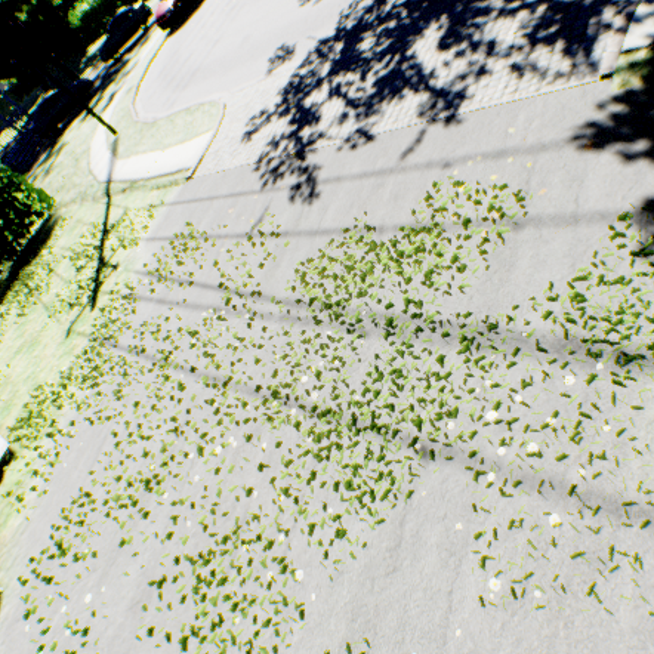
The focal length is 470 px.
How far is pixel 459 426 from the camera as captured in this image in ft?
14.0

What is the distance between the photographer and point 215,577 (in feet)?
17.1

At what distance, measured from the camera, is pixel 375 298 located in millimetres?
5941

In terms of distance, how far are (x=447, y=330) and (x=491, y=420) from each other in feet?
3.86

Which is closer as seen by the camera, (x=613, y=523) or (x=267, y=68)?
(x=613, y=523)

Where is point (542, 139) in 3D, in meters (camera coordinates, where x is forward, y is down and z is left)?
(5.55, -2.28, -2.64)

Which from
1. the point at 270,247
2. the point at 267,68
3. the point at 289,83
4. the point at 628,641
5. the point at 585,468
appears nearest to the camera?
the point at 628,641

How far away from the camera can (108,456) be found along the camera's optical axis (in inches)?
313

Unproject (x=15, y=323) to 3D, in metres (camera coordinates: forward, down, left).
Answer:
(15.17, -0.09, 9.10)

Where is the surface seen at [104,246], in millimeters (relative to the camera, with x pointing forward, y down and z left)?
(14009, -2234, 6088)

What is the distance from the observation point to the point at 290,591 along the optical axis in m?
4.55

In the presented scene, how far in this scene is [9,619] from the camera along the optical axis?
7.27m

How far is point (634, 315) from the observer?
3718mm

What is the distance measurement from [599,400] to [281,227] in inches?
239

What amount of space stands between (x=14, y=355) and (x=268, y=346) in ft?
33.6

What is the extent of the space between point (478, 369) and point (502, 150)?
123 inches

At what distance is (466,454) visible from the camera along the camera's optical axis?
13.5 feet

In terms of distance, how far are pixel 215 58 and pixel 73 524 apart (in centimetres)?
1665

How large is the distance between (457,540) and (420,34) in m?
8.89

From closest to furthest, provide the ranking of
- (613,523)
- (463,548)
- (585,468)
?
(613,523), (585,468), (463,548)

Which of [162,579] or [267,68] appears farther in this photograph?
[267,68]

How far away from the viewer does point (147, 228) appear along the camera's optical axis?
12659mm

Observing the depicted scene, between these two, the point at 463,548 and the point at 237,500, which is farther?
the point at 237,500
